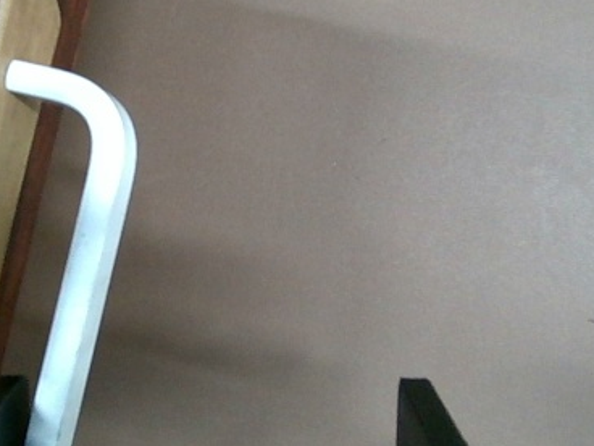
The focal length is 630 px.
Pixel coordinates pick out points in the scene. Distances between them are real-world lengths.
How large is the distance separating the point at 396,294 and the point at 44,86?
18.4 cm

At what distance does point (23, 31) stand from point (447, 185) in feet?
0.63

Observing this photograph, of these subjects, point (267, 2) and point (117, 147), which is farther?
point (267, 2)

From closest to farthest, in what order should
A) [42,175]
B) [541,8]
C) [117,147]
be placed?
1. [117,147]
2. [42,175]
3. [541,8]

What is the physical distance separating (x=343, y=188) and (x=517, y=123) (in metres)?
0.08

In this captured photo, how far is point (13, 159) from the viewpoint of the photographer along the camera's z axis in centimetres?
15.5

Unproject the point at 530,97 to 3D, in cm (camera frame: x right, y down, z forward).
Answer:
(10.2, -5.5, 27.8)

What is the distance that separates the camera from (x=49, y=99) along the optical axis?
0.14 metres

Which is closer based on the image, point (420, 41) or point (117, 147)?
point (117, 147)

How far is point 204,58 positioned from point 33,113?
0.462 ft

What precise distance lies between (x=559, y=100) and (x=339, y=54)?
0.321 feet

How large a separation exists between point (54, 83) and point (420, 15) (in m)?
0.19

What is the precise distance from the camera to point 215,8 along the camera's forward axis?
28.8 cm

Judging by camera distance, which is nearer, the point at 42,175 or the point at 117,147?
the point at 117,147

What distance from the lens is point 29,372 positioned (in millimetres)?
292

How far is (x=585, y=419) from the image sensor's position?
276mm

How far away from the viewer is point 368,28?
28.3 cm

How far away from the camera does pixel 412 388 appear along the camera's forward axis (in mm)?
147

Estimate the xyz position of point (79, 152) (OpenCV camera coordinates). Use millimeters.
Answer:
(-104, -34, 292)

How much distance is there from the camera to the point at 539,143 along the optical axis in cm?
27.8

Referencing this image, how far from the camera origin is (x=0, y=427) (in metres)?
0.14

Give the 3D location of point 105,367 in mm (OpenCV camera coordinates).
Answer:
(-89, 67, 291)

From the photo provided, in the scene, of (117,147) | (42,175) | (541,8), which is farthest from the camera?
(541,8)
